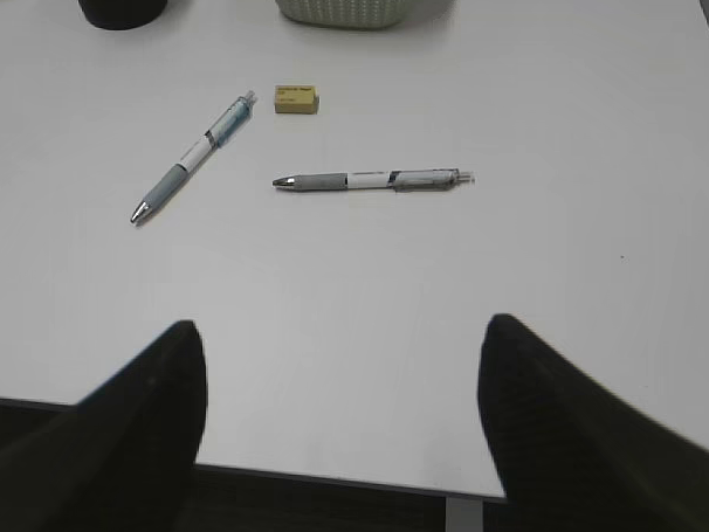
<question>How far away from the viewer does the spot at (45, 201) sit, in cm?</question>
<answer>Maybe 41.3 centimetres.</answer>
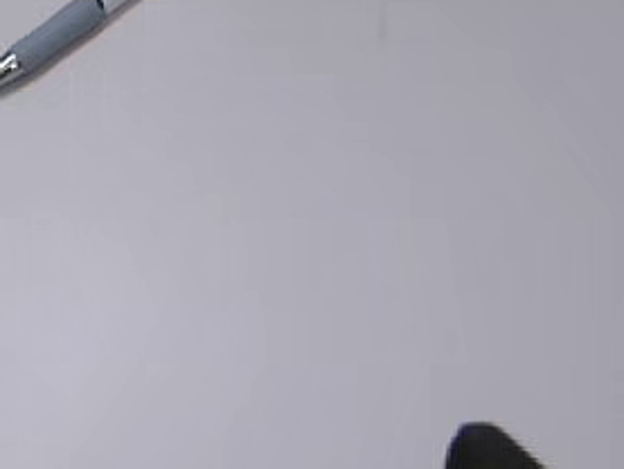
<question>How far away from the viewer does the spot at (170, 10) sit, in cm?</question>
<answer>Maybe 41.4 centimetres.</answer>
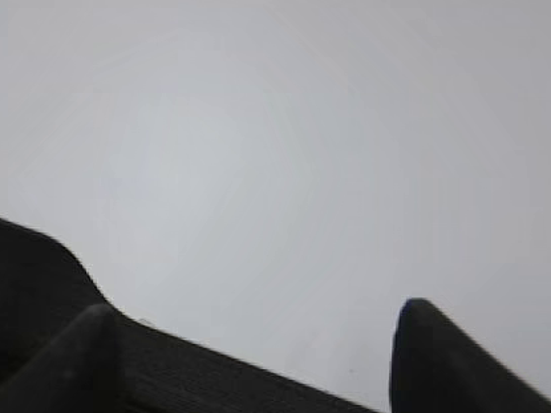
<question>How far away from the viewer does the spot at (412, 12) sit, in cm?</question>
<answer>Maybe 35.0 centimetres.</answer>
